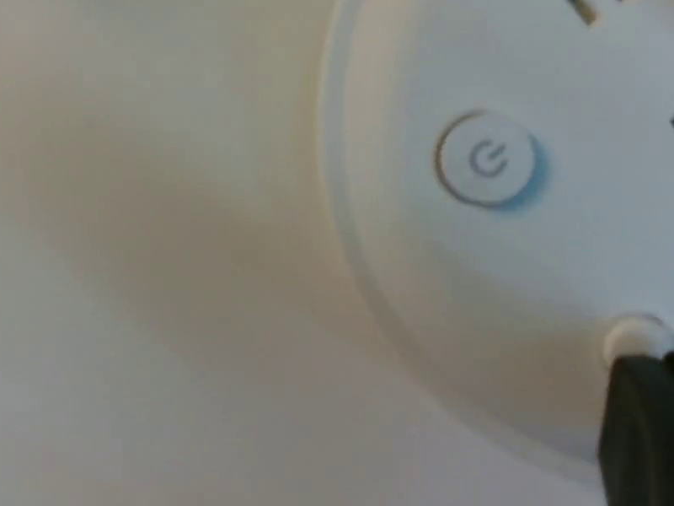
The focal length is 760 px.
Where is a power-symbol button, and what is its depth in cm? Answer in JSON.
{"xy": [488, 158], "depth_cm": 13.4}
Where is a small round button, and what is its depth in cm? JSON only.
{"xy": [634, 336], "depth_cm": 13.6}
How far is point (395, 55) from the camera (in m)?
0.14
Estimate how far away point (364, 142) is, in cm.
13.9
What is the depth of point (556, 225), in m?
0.14
